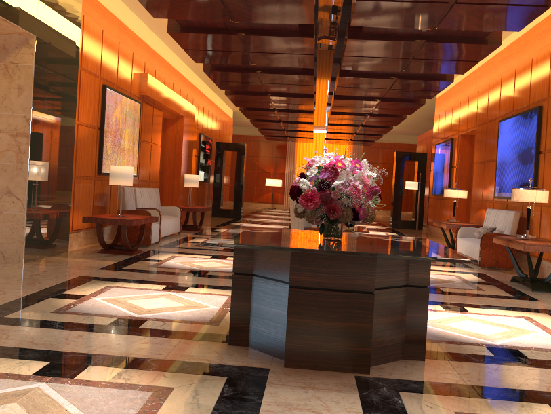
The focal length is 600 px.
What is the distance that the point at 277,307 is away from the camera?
3.88 metres

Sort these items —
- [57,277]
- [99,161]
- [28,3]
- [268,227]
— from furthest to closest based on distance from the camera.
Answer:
[268,227]
[99,161]
[28,3]
[57,277]

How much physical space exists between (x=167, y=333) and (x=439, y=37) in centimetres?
621

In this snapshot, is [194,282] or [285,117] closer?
[194,282]

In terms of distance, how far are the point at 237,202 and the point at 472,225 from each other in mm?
9785

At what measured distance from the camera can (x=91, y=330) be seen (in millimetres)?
4253

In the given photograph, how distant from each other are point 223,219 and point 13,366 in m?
15.5

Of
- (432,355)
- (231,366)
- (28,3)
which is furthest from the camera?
(28,3)

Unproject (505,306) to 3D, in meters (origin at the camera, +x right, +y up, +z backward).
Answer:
(2.39, -1.03, -6.30)

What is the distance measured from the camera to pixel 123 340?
13.3 ft

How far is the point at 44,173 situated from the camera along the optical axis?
24.9ft

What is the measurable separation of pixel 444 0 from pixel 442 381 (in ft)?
15.2

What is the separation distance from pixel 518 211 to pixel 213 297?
638cm

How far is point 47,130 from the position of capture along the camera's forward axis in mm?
7614

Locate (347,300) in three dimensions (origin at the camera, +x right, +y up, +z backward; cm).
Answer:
(43, -57, -364)

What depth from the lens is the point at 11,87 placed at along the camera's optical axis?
7.17 metres

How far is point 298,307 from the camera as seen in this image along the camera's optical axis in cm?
366

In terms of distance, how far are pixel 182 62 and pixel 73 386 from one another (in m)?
13.1

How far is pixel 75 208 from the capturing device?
8.82 meters

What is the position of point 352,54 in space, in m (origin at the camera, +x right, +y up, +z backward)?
(1.22, 2.43, -9.57)

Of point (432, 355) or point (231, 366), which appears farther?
point (432, 355)

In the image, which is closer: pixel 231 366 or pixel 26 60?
pixel 231 366

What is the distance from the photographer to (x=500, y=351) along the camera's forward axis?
4395 millimetres
